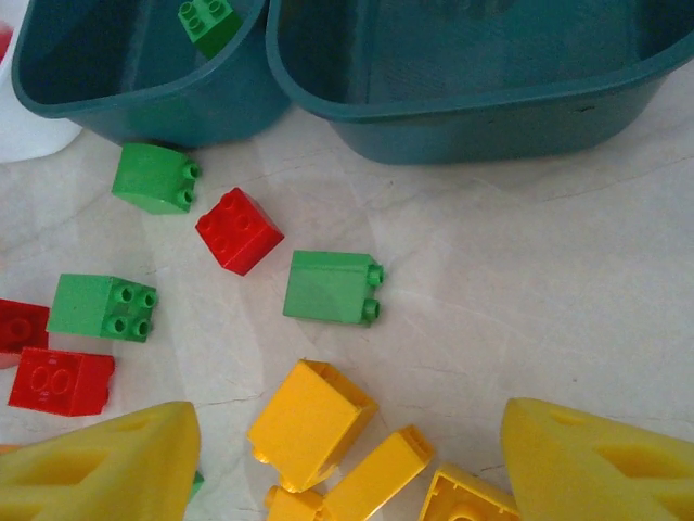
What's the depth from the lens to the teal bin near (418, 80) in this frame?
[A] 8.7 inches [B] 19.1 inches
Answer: A
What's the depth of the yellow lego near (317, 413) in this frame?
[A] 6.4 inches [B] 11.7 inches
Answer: A
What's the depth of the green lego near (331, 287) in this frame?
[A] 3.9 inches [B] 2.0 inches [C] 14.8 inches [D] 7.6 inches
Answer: D
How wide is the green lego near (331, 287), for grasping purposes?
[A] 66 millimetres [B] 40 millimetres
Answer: B
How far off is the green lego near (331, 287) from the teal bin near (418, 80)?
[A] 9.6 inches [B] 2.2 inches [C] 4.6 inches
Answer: C
